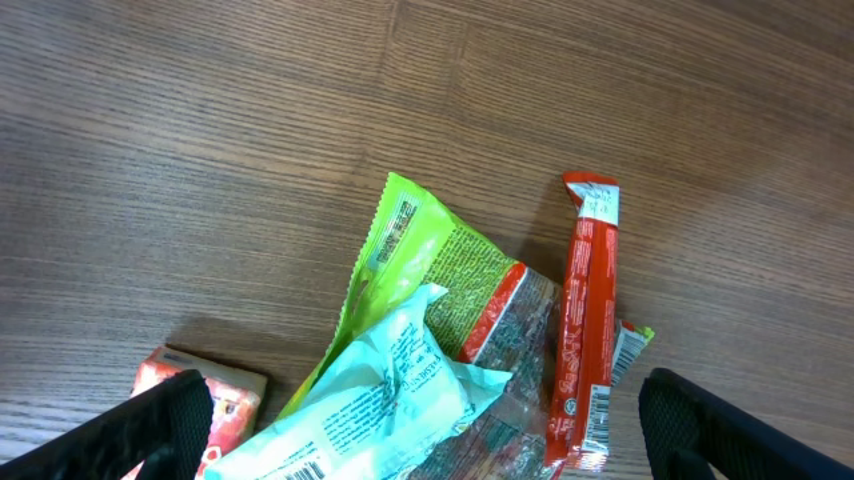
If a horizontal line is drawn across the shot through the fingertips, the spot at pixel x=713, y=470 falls below it.
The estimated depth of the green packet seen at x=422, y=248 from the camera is 211 millimetres.
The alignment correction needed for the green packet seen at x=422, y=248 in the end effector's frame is 2 millimetres to the left and 24 millimetres down.
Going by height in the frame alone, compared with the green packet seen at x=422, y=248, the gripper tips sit lower.
